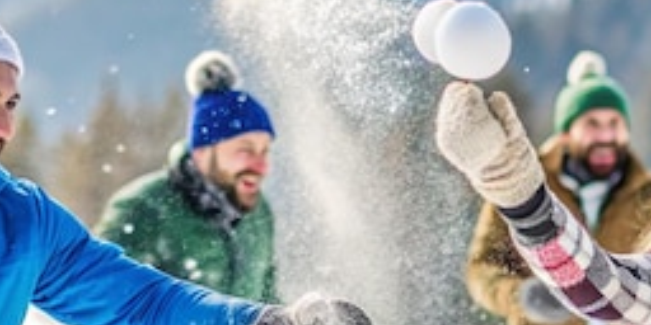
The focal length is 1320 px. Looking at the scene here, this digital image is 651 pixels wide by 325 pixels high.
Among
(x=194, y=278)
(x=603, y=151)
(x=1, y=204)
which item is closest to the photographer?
(x=1, y=204)

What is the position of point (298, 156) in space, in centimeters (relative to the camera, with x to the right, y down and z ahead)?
(-10, -2, 514)

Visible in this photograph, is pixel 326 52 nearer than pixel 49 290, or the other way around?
pixel 49 290

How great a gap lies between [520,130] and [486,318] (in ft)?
12.8

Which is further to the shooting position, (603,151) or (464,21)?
(603,151)

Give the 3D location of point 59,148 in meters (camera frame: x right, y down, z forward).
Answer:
(-8.16, -0.39, 42.79)

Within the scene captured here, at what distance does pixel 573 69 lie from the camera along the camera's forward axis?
5932 mm

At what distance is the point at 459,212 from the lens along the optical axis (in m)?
5.27

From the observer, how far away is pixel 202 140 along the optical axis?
4.68m

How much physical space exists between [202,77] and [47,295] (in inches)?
74.7

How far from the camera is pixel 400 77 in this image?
436 centimetres

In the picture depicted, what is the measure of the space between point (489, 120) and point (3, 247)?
46.6 inches

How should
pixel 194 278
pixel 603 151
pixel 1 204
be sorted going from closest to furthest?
pixel 1 204, pixel 194 278, pixel 603 151

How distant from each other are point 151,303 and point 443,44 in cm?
100

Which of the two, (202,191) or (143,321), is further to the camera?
(202,191)

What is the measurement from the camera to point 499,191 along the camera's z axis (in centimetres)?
248

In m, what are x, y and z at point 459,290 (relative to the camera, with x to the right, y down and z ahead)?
(0.58, 0.56, 5.78)

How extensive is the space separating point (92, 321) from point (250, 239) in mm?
1471

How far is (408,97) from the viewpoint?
14.6 feet

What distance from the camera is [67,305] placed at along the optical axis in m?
3.26

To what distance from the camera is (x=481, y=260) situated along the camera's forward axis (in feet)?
17.4

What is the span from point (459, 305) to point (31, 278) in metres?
3.19

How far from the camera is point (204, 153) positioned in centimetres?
467
